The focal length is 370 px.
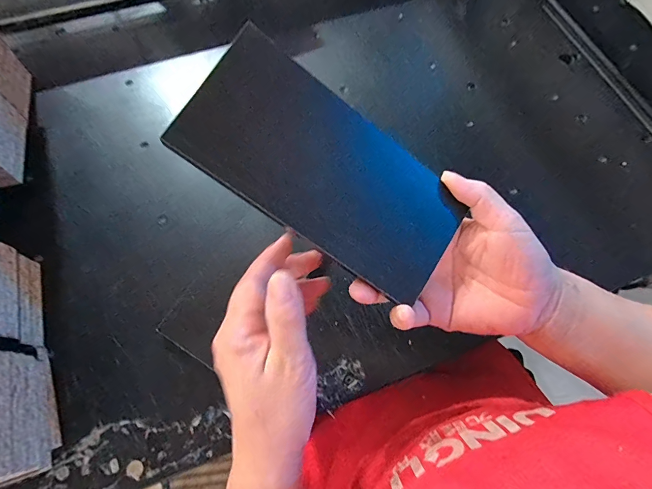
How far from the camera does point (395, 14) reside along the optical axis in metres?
0.537

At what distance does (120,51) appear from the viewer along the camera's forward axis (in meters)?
0.555

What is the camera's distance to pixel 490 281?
0.260 metres

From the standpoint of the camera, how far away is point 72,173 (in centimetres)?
42.9

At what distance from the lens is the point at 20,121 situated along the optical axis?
42.4 centimetres

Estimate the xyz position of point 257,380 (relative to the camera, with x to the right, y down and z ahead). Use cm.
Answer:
(-4.0, 8.0, 21.4)

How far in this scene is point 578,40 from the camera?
0.531m

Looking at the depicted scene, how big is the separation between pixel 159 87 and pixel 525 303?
18.80 inches

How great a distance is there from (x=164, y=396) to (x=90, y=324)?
10.4 cm

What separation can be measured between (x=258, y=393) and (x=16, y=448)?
8.29 inches

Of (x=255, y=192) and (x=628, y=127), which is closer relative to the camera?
(x=255, y=192)

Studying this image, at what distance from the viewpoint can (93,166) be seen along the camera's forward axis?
1.420ft

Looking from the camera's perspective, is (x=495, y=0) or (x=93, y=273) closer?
(x=93, y=273)

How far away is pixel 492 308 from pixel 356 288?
99 millimetres

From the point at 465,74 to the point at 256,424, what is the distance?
59.1cm

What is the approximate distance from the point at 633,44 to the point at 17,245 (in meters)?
0.814

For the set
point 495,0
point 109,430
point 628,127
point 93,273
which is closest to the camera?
point 109,430

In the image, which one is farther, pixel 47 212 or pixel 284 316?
pixel 47 212

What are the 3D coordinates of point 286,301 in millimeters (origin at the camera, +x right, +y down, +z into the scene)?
(-24, 34, 217)

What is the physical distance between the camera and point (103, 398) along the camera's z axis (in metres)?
0.336

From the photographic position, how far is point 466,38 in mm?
575

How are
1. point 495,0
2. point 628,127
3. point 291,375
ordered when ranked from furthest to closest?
point 495,0, point 628,127, point 291,375

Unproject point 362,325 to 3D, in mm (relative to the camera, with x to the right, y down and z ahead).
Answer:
(36, 80, 361)
